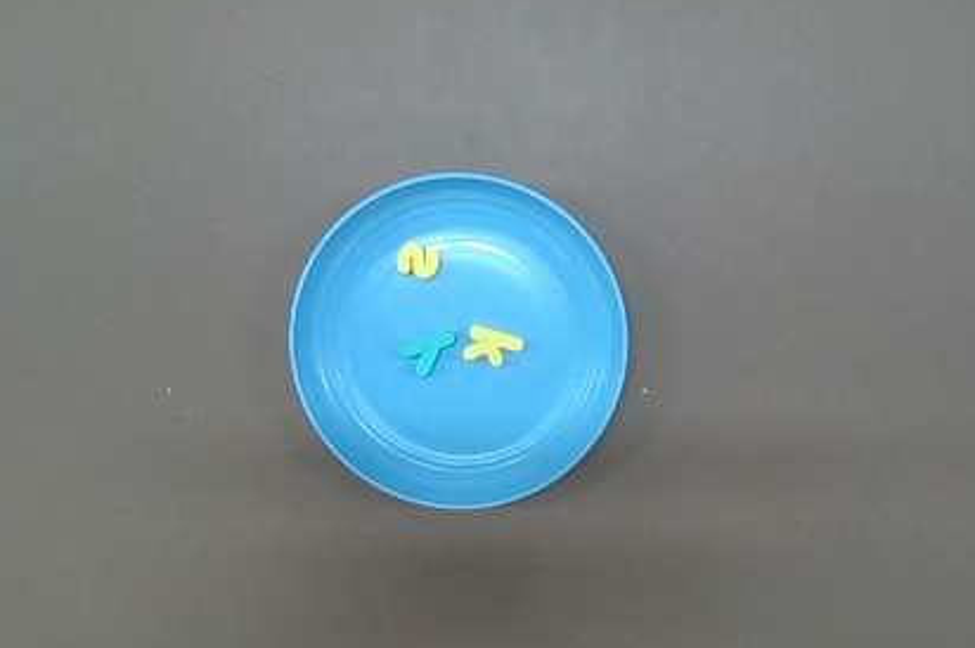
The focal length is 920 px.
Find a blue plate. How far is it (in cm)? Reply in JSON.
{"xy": [467, 256], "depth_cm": 54.6}
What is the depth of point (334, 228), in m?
0.527
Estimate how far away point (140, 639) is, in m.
0.588
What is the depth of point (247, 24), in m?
0.539
